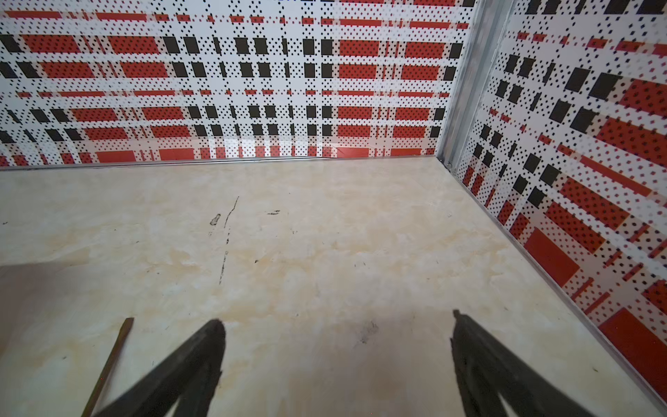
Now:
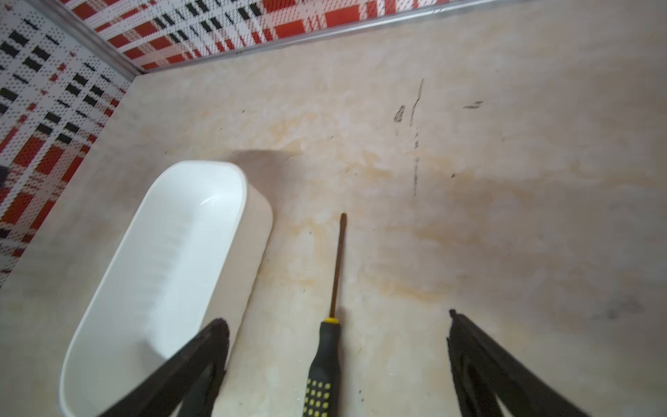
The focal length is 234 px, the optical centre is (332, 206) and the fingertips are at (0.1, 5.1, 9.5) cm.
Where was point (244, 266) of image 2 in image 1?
out of view
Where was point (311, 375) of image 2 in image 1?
out of view
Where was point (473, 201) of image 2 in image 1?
[270, 278]
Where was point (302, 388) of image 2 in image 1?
out of view
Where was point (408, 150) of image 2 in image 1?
[218, 246]
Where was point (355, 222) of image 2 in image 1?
[144, 324]
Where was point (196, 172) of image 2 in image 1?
out of view
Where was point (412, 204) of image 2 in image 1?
[216, 292]
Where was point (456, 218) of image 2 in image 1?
[256, 295]
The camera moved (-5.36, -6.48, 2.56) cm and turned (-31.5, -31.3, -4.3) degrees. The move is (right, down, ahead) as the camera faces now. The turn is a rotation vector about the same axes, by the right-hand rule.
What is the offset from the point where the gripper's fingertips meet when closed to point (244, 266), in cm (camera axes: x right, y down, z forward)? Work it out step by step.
In image 1: out of view, so can't triangulate
Depth ≈ 24.2 cm
Right of the camera ≈ -9.1 cm
Down from the camera ≈ 5.8 cm
Offset = (right, down, depth) − fingertips = (-9.1, 5.8, 24.2) − (0.1, 5.1, 9.5) = (-9.2, 0.7, 14.7) cm
Between the fingers? no
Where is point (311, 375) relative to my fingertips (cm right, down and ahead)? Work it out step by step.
In image 1: out of view, so can't triangulate
Depth ≈ 19.2 cm
Right of the camera ≈ -1.7 cm
Down from the camera ≈ 12.9 cm
Offset = (right, down, depth) − fingertips = (-1.7, 12.9, 19.2) − (0.1, 5.1, 9.5) = (-1.8, 7.8, 9.7) cm
Between the fingers? no
